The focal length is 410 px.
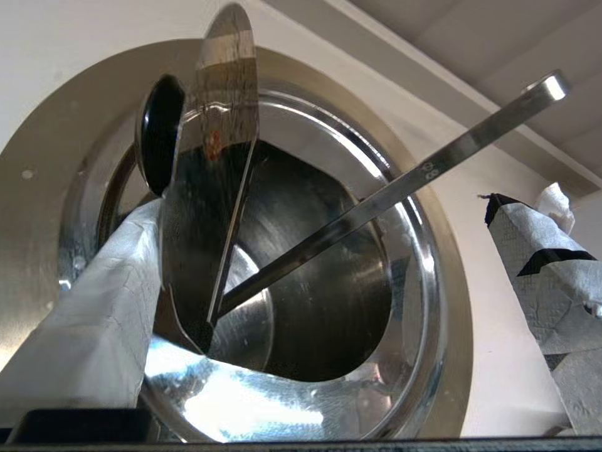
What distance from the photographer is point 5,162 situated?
0.542ft

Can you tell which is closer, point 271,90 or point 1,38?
point 1,38

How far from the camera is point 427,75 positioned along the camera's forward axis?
0.333m

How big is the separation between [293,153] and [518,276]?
6.76 inches

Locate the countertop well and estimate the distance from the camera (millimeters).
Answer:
(12,239), 158 millimeters

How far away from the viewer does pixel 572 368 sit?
82 mm

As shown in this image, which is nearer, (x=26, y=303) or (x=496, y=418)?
(x=26, y=303)

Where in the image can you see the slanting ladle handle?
[431,166]

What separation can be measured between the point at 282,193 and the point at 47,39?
0.457ft

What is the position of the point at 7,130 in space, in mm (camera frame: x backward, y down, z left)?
(-172, -41, 126)

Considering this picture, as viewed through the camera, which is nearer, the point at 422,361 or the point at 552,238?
the point at 552,238

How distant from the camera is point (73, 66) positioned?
19.5cm

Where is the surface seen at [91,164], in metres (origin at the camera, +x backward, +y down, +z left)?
(-0.179, -0.027, 0.093)

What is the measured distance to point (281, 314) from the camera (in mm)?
218

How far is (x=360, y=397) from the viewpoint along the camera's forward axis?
0.216 m

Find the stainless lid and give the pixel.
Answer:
(212, 188)

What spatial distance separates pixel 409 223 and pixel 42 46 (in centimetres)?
23.4

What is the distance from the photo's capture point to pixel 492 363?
29.2 centimetres

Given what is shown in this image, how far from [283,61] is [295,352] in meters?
0.186

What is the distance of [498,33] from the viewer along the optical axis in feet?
1.022
